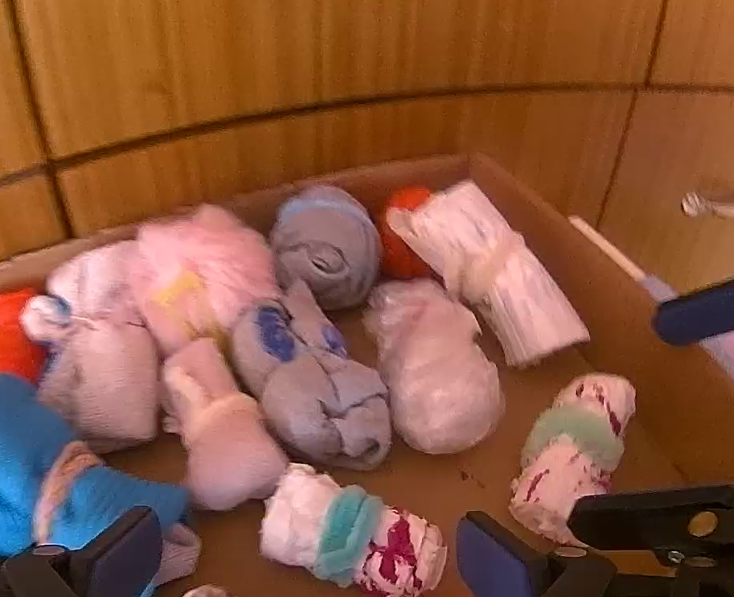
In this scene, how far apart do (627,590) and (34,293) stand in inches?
9.01

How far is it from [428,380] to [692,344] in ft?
0.343

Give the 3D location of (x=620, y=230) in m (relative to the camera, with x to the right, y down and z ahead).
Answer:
(0.189, -0.055, 0.420)

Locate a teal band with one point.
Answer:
[355,542]

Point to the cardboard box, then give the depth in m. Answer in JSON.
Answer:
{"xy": [595, 287], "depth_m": 0.244}

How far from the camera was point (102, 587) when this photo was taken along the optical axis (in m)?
0.094

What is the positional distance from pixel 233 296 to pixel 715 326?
0.167 metres

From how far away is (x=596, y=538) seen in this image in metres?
0.143

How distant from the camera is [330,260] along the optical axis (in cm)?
23.5

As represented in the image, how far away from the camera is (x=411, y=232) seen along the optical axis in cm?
24.3

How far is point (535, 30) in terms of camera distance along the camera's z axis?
27.3cm

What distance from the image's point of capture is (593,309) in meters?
0.246

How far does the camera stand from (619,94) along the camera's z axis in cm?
32.8

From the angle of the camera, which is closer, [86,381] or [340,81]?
[86,381]

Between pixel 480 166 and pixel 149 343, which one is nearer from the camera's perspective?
pixel 149 343

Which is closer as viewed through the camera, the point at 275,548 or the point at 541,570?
the point at 541,570

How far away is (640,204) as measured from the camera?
1.353 ft

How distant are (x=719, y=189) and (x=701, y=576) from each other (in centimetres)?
47.1

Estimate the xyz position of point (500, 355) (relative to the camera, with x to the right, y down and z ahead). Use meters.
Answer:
(0.057, 0.023, 0.251)
